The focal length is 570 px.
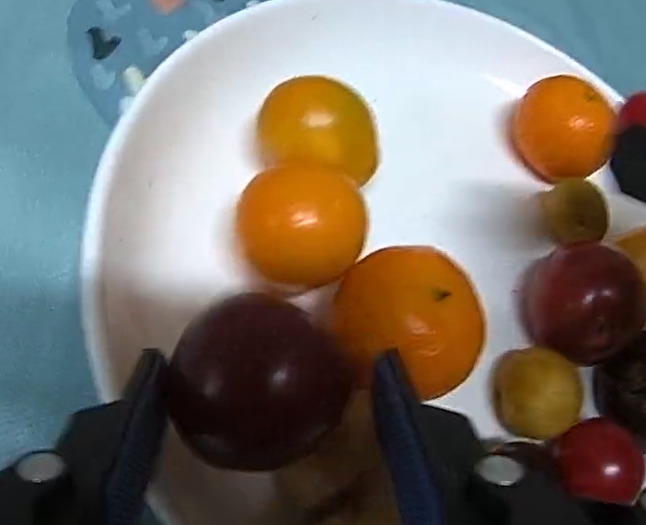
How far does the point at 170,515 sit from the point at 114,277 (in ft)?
0.198

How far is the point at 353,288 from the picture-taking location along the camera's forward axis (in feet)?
0.486

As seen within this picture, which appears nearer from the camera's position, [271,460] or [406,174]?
[271,460]

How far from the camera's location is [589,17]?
1.066ft

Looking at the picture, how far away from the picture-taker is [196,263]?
0.543 ft

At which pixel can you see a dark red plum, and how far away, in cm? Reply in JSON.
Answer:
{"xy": [259, 380], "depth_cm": 10.2}

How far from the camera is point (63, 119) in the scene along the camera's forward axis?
0.178 m

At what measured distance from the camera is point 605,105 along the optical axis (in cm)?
21.3

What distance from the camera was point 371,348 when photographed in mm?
143

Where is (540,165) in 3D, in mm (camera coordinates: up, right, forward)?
(39, 92, 223)

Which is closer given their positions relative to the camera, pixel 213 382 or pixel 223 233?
pixel 213 382

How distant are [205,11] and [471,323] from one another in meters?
0.165

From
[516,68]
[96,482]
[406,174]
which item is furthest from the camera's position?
[516,68]

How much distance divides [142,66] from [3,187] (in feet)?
0.237

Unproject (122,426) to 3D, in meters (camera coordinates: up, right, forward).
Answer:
(-0.028, -0.033, 0.088)

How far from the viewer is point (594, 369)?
0.604 feet

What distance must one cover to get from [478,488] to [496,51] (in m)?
0.215

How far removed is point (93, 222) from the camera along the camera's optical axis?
0.439 ft
